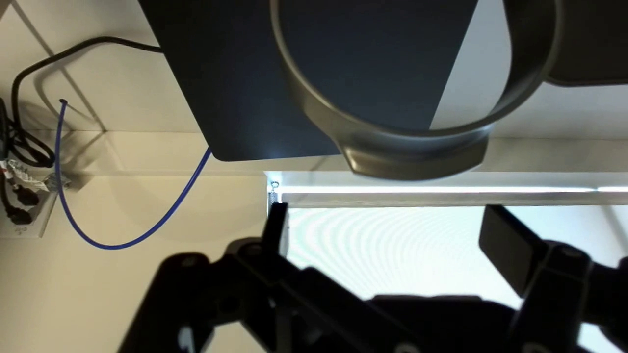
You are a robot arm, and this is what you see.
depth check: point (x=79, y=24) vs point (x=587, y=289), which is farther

Point (x=79, y=24) is farther.

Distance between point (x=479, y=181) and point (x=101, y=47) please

My estimate is 842 mm.

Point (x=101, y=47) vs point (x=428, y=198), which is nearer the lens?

Point (x=101, y=47) is in front.

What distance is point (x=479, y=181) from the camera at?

Around 891 mm.

